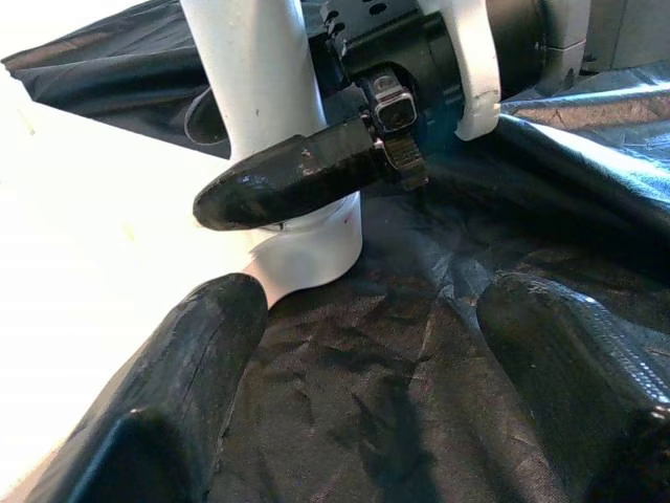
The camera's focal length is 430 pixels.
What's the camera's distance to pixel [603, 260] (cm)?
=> about 18.2 centimetres
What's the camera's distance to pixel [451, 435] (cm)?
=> about 14.2 centimetres
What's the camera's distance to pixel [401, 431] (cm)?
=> about 14.7 centimetres
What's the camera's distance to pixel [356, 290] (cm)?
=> about 19.3 centimetres
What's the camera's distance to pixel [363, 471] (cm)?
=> about 14.0 centimetres
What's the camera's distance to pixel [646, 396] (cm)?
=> about 5.7 centimetres
